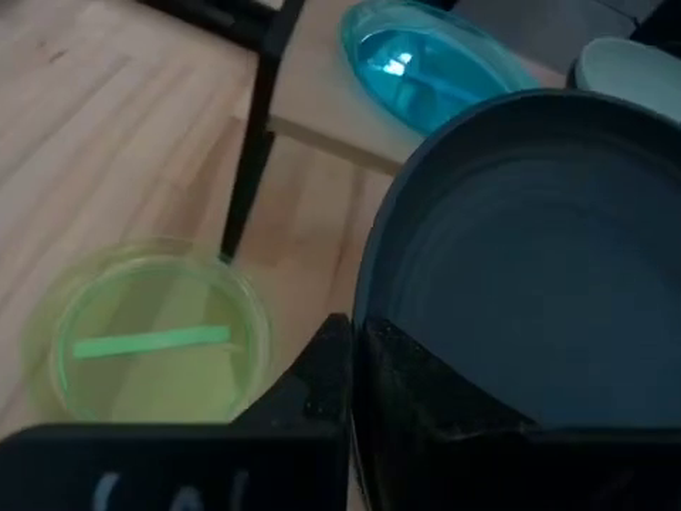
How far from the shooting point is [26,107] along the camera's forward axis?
0.370 meters

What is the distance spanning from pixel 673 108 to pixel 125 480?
0.440m

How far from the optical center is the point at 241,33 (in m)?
0.514

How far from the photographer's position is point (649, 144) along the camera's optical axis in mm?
178

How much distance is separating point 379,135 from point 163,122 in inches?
9.48

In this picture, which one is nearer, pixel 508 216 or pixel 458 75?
pixel 508 216

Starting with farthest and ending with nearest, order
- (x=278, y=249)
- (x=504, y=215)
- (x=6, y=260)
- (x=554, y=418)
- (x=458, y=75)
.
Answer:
1. (x=278, y=249)
2. (x=458, y=75)
3. (x=6, y=260)
4. (x=504, y=215)
5. (x=554, y=418)

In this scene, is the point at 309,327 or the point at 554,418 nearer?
the point at 554,418

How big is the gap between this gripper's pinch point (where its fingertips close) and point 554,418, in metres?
0.076

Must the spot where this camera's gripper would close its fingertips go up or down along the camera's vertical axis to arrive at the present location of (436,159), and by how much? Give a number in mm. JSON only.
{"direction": "up", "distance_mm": 51}

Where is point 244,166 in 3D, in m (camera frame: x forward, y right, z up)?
(0.273, -0.057, 0.053)

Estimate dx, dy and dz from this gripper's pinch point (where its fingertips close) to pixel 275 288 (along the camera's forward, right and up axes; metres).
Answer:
(0.251, -0.056, -0.006)

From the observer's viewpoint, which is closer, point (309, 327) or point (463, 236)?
point (463, 236)

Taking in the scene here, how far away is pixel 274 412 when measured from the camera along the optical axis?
0.201ft

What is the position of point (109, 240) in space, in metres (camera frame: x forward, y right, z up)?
(0.331, -0.170, 0.011)

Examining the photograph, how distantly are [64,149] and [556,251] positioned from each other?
14.46 inches

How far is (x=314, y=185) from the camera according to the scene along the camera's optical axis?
0.439 m

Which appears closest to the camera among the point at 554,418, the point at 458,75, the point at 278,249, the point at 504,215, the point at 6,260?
the point at 554,418

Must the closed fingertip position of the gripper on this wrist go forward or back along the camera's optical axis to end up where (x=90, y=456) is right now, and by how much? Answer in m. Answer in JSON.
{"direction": "back", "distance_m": 0.077}

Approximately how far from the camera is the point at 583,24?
3.187 meters

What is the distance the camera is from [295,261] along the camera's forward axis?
1.251ft

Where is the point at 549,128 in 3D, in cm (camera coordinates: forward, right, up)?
(17.0, 7.6, 4.6)

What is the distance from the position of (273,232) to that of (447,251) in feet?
0.839

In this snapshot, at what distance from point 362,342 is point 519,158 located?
0.110 metres

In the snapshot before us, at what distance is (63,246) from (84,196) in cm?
4.8

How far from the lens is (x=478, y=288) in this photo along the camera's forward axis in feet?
0.500

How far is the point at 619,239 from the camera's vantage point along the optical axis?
0.176m
